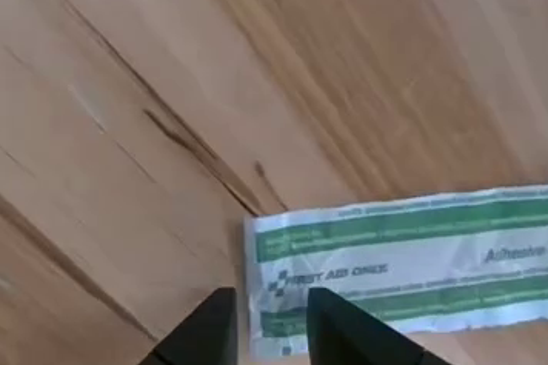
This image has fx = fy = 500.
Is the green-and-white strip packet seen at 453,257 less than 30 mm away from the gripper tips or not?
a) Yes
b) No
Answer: b
